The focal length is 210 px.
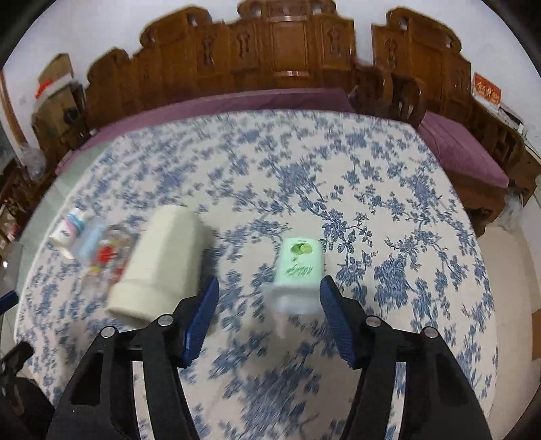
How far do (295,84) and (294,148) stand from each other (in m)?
0.83

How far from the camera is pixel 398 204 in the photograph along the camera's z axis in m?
0.27

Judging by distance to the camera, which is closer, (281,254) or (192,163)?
(281,254)

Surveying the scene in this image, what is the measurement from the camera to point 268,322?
19.8 centimetres

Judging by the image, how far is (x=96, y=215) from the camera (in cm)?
33.2

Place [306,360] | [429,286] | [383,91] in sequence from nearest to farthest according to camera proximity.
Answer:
1. [306,360]
2. [429,286]
3. [383,91]

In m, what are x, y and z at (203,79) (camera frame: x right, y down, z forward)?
(-0.388, -0.883, 0.962)

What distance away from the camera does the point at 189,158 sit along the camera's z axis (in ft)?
1.30

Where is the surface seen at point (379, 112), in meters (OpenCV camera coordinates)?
(0.332, -0.350, 0.492)

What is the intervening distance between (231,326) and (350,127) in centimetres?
46.4

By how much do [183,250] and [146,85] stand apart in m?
1.49

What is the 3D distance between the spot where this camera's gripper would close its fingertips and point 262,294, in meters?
0.10

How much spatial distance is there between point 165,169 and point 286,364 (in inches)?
15.97

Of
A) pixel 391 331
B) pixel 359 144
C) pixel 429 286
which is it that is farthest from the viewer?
pixel 359 144

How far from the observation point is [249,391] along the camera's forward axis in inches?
6.14

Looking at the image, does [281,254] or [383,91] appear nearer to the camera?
[281,254]

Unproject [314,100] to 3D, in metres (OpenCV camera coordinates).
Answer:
(0.210, -0.591, 0.813)

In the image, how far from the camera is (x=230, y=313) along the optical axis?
20.7cm

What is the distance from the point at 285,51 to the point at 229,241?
43.41 inches

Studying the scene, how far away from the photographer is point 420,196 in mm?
280

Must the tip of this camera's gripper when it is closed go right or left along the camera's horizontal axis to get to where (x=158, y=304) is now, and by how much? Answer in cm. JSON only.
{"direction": "left", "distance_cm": 8.7}

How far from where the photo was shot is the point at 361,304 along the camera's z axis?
19.7 centimetres

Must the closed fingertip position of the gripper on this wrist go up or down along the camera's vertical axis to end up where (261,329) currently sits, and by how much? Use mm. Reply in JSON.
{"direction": "down", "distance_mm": 66}

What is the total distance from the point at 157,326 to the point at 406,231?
0.30m

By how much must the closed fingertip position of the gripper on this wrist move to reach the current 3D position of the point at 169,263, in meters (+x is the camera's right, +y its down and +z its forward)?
(-0.090, -0.005, 0.040)

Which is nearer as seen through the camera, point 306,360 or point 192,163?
point 306,360

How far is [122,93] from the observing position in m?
1.03
